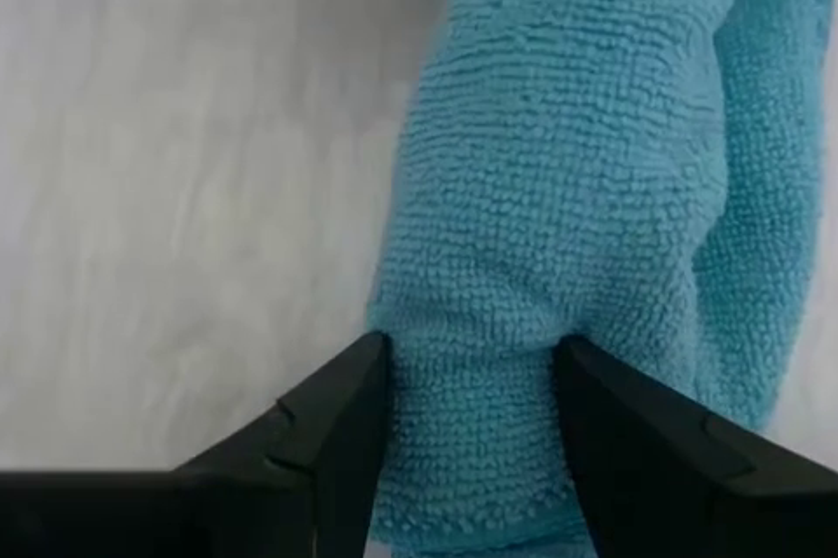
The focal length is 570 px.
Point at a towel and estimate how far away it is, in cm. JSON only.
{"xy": [594, 203], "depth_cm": 9.2}
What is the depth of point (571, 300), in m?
0.093
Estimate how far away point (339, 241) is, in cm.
12.4
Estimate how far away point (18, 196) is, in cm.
12.5
